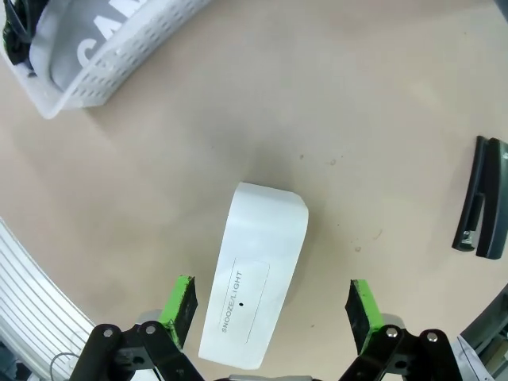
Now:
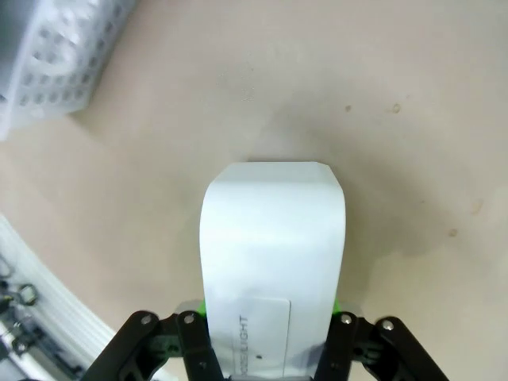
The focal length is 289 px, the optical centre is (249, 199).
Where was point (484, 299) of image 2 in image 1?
[378, 299]
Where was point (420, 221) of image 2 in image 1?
[335, 237]
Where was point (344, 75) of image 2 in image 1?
[305, 135]
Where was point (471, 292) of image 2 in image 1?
[368, 292]
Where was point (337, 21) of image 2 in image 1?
[311, 97]
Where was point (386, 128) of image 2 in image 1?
[324, 174]
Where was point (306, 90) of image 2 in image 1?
[278, 139]
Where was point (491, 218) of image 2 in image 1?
[386, 242]
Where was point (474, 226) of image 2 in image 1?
[373, 246]
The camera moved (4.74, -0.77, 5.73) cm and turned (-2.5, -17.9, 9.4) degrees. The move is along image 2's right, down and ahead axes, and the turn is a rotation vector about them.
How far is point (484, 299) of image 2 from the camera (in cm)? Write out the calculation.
Same point in image 1: (378, 299)
Lens distortion: too large to triangulate
Depth by eye ≈ 13.1 cm
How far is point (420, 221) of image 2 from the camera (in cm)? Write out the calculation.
Same point in image 1: (335, 237)
Lens distortion: too large to triangulate
Depth by eye ≈ 13.4 cm
